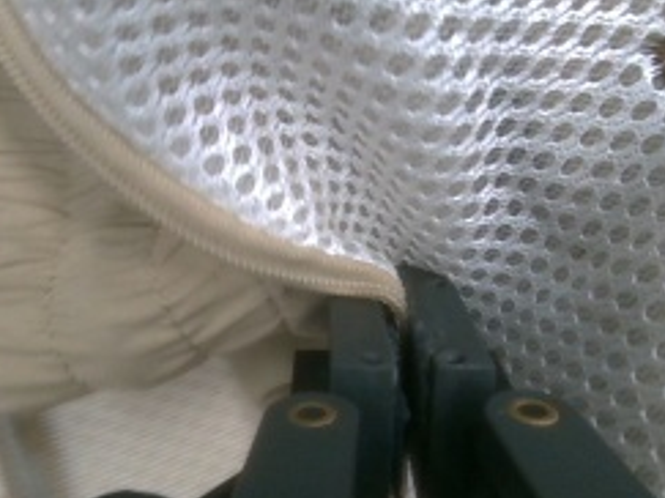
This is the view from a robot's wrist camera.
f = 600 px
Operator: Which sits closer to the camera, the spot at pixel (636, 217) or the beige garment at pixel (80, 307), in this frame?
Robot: The spot at pixel (636, 217)
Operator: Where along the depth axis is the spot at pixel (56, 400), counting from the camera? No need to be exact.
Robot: Approx. 12 cm
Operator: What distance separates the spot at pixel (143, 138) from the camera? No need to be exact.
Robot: Approx. 9 cm
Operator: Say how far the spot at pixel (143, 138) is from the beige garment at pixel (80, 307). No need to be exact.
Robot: Approx. 4 cm
